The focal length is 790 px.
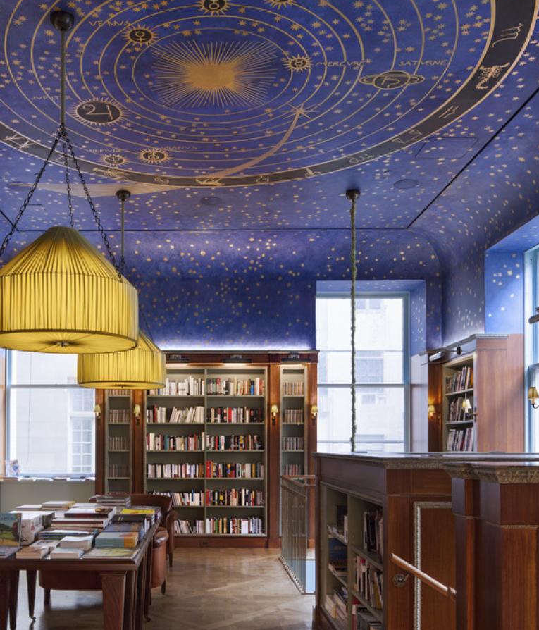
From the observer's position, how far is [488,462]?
281 cm

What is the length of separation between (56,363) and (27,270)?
864cm

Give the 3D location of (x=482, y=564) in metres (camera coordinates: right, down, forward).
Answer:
(0.76, 0.89, 2.87)

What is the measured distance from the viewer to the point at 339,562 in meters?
6.05

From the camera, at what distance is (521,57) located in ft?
19.4

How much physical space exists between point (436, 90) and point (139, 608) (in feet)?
15.1

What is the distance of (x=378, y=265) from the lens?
11787 mm

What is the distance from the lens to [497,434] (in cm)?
948

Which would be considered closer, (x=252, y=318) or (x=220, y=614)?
(x=220, y=614)

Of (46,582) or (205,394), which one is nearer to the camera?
(46,582)

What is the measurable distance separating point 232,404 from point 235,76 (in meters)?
6.42

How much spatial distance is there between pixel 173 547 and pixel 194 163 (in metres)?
4.81

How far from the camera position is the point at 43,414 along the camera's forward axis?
1207 centimetres

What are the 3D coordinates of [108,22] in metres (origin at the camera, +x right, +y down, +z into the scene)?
(-1.06, -1.92, 5.20)

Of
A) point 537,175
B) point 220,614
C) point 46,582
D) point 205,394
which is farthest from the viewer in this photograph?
point 205,394

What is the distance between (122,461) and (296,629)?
5646 mm

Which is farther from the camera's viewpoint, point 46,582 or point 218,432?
point 218,432

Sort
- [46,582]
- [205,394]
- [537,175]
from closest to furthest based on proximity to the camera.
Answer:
[46,582] < [537,175] < [205,394]

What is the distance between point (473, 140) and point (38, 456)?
8.02 m

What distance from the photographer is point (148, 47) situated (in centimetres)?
552

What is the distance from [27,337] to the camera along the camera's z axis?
4.21 m

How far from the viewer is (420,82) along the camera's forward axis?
6.24 metres

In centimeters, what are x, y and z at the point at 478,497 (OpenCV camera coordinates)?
(75, 66, 292)
